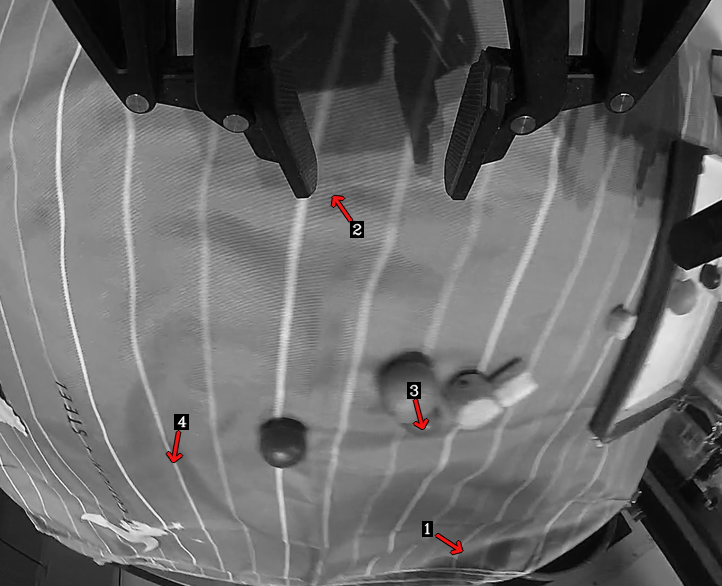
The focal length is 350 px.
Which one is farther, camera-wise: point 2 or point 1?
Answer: point 1
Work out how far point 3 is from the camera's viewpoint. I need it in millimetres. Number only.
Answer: 201
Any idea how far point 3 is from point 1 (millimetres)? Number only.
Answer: 365
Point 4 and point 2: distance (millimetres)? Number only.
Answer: 226
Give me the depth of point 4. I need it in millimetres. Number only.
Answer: 213
